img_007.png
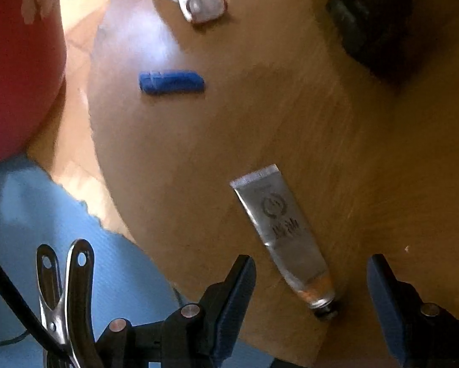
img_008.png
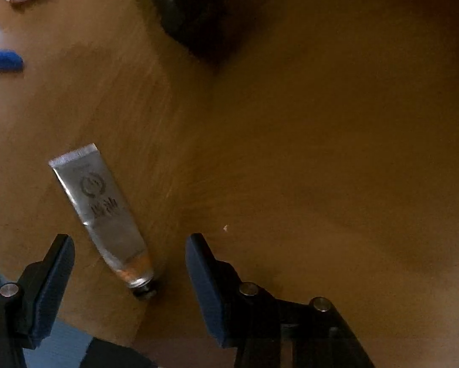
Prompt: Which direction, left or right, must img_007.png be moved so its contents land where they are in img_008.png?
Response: left

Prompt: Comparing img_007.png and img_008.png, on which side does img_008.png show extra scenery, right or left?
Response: right

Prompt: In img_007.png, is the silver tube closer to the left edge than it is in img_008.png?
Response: no

